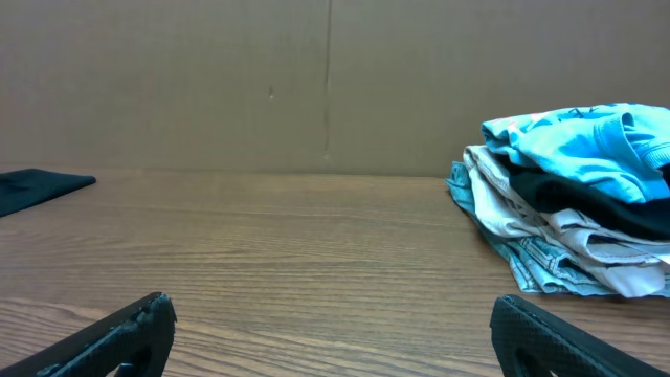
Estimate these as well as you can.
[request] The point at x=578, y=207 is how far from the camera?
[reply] approx. 31.1 centimeters
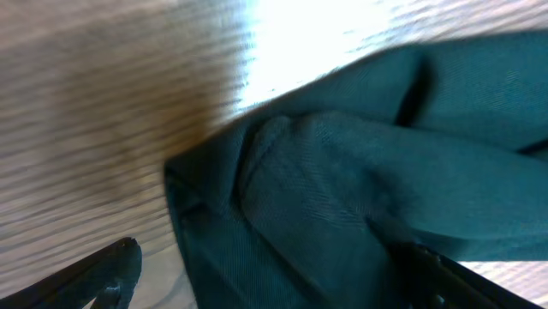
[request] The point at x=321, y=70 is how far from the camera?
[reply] approx. 11.0 centimeters
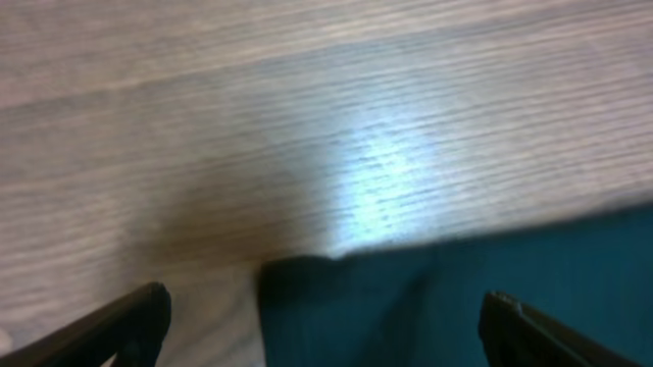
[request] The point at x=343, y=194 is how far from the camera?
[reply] approx. 14.3 centimeters
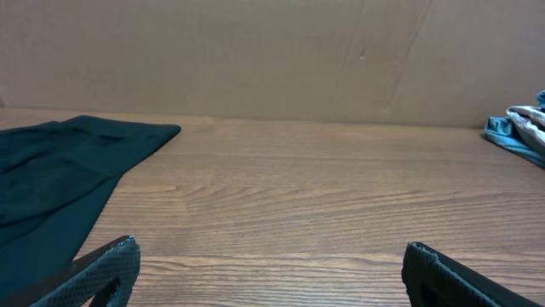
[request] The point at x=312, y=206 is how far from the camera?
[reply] approx. 37.4 centimeters
